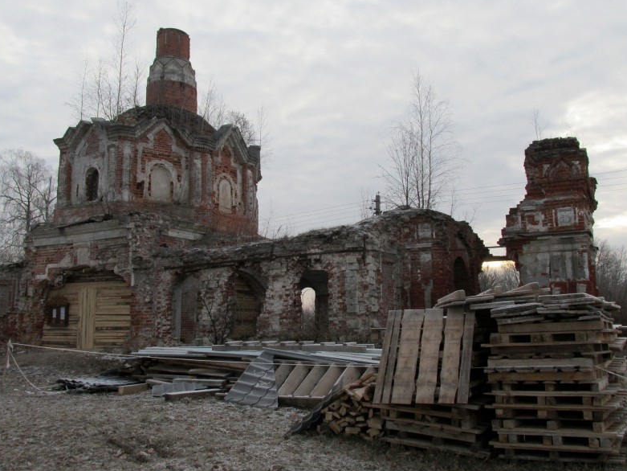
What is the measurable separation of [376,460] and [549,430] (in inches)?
65.0

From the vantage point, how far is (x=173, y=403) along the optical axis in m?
8.47

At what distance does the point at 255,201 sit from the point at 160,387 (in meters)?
13.8

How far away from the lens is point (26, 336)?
18655 millimetres

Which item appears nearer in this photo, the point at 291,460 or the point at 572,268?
the point at 291,460

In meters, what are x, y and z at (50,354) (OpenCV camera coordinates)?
(-7.65, 3.44, 16.92)

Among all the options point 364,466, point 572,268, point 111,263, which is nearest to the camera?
point 364,466

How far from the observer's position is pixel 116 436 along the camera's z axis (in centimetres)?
630

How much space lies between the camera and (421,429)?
229 inches

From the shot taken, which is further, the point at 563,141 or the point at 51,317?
the point at 51,317

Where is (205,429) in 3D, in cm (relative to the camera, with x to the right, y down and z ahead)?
(-125, 225, 675)

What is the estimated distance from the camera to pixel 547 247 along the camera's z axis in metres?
13.3

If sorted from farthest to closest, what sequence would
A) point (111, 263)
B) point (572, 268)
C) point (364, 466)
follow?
point (111, 263) → point (572, 268) → point (364, 466)

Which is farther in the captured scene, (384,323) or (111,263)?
(111,263)

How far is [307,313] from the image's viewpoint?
4090 centimetres

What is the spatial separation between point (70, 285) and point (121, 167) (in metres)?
4.12

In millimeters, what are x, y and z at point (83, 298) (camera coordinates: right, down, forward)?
(-7221, 1975, 18205)

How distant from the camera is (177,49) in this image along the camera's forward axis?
72.4 ft

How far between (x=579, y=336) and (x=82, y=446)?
5.06 meters

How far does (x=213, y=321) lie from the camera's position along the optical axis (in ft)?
51.9

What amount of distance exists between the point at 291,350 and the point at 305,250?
5561 millimetres

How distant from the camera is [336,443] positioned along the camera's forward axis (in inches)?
243

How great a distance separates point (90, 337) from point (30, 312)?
94.2 inches
